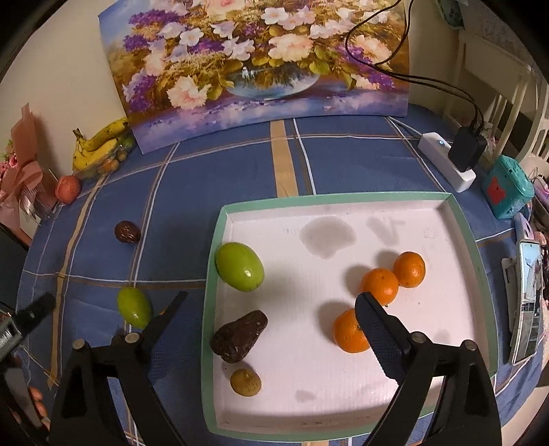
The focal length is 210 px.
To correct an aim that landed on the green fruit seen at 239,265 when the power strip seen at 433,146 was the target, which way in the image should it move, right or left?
right
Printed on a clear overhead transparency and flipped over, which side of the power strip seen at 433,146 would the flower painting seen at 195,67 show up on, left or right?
right
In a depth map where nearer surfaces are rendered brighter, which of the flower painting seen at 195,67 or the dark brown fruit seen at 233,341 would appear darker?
the flower painting
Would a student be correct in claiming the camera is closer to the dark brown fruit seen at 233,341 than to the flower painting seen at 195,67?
yes
